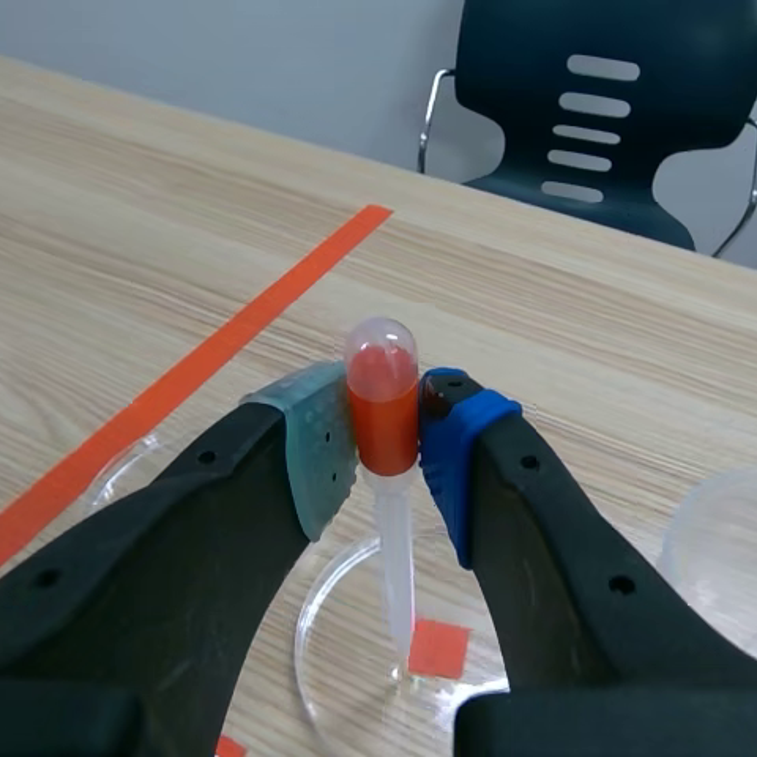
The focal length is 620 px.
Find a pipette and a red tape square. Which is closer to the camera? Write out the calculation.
Pipette: pixel (380, 355), depth ≈ 10.9 cm
Red tape square: pixel (440, 642), depth ≈ 21.9 cm
Comparison: 10.9 < 21.9
Answer: pipette
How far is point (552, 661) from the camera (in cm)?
6.9
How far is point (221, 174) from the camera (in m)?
0.451
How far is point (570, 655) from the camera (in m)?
0.064
